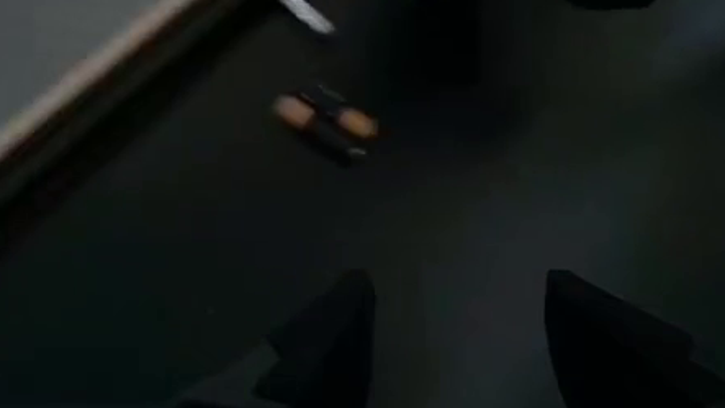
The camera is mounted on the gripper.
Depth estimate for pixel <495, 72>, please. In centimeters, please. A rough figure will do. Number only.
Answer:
32
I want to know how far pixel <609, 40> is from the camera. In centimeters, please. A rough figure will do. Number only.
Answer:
33
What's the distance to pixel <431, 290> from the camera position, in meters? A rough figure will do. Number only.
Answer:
0.28
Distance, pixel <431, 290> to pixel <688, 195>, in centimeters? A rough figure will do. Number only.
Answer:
17
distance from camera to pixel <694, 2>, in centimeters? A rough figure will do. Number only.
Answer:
35
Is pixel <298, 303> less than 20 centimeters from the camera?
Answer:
No.
